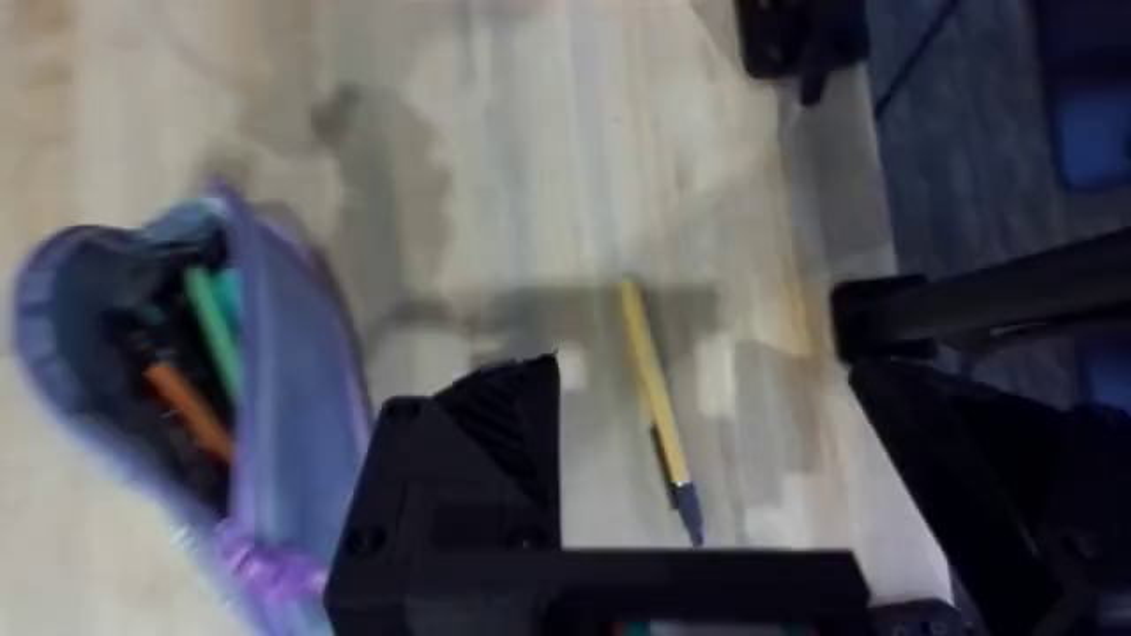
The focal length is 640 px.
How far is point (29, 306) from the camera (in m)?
0.25
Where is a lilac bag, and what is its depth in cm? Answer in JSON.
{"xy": [260, 537], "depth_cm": 24.9}
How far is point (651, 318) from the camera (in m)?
0.35
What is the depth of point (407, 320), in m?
0.35
